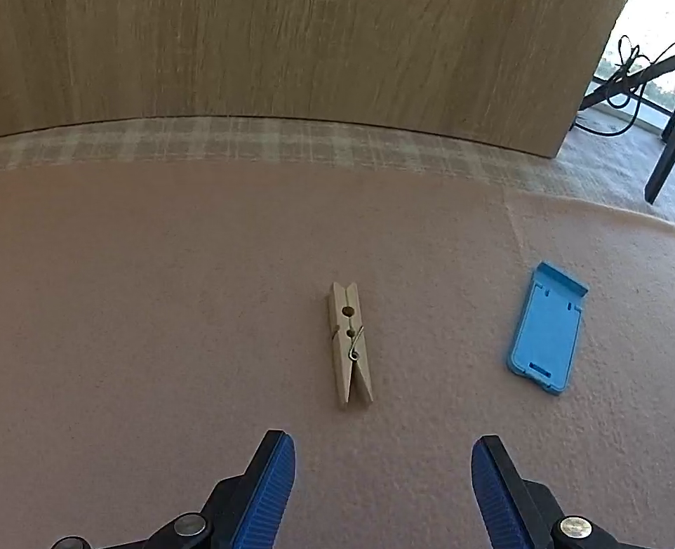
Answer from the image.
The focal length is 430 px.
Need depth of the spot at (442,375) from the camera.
19.8 cm, roughly.

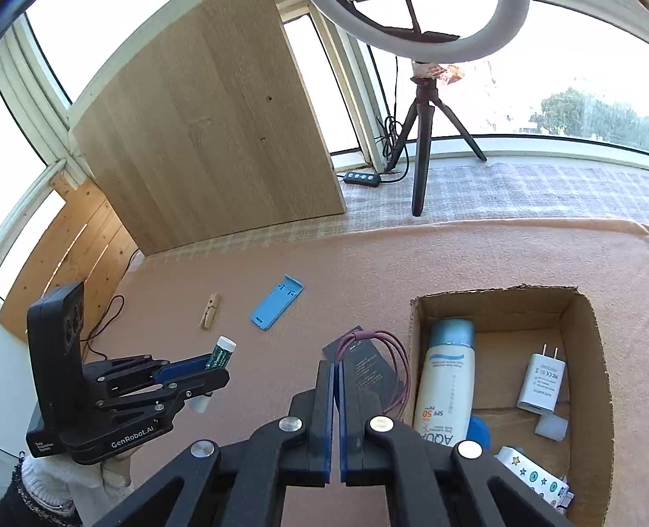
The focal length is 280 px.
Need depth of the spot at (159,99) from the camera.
36.3 cm, roughly.

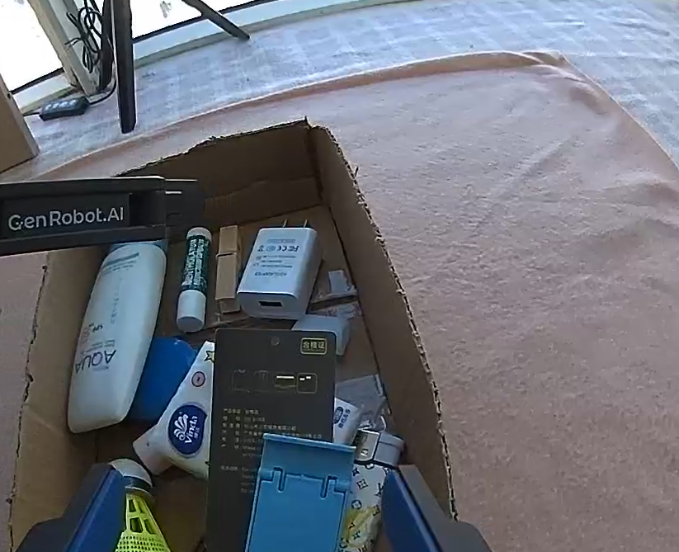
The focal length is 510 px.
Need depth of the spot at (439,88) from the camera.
42.3 cm, roughly.

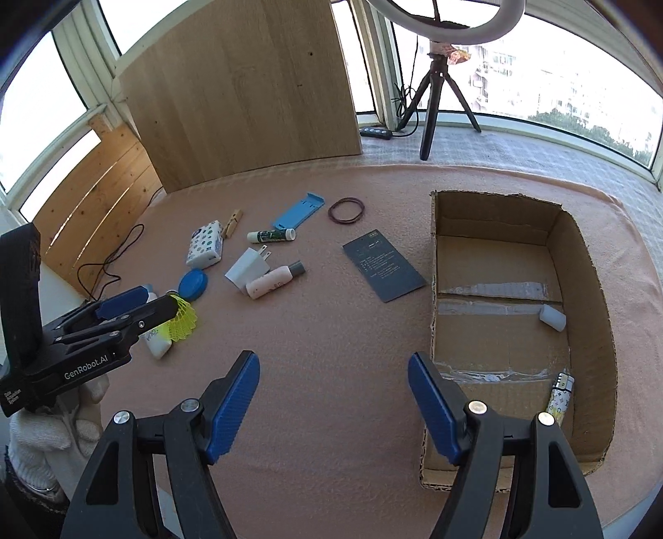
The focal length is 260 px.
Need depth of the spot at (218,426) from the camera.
6.7 cm, roughly.

